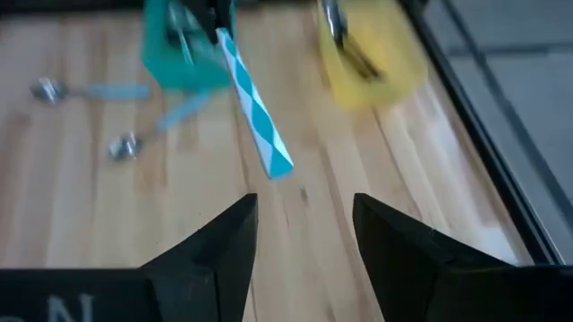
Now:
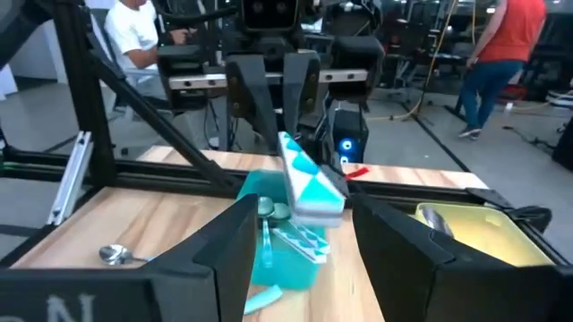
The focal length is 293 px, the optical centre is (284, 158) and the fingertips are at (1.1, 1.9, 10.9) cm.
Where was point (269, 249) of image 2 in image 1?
[189, 61]
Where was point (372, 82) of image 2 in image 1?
out of view
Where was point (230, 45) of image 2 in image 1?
out of view
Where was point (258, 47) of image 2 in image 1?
out of view
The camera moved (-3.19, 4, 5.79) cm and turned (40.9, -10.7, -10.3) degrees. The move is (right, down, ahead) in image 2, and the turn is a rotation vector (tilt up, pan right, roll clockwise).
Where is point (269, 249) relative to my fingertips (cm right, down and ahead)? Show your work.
Same point in image 1: (189, 61)
Lens distortion: small
With the camera's turn undone = (189, 61) rotated by (-40.9, 10.7, 10.3) degrees = (247, 268)
Parallax in x = 247 - 269 = -22 px
Pixels from centre = 247 - 284 = -37 px
Depth = (focal length * move right - pixels from centre * move ahead) / parallax = (293 * (-3.19) - (-37) * 5.79) / (-22) = (-934.67 - (-214.23)) / (-22) = -720.44 / (-22) = 32.7 cm
Right of the camera = (x - centre x) * depth / focal length = (269 - 284) * 32.7 / 293 = -1.7 cm
Down from the camera = (y - centre y) * depth / focal length = (249 - 158) * 32.7 / 293 = 10.2 cm
Offset = (right, down, depth) - fingertips = (-1.7, 10.2, 32.7) - (1.1, 1.9, 10.9) = (-2.8, 8.3, 21.8) cm
Would closing now pinch that exact spot? no
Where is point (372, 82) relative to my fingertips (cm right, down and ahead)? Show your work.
Same point in image 1: out of view, so can't triangulate
Depth: about 25.7 cm
Right of the camera = (x - centre x) * depth / focal length = (372 - 284) * 25.7 / 293 = 7.7 cm
Down from the camera = (y - centre y) * depth / focal length = (82 - 158) * 25.7 / 293 = -6.7 cm
Offset = (right, down, depth) - fingertips = (7.7, -6.7, 25.7) - (1.1, 1.9, 10.9) = (6.6, -8.6, 14.8) cm
Would closing now pinch that exact spot? no
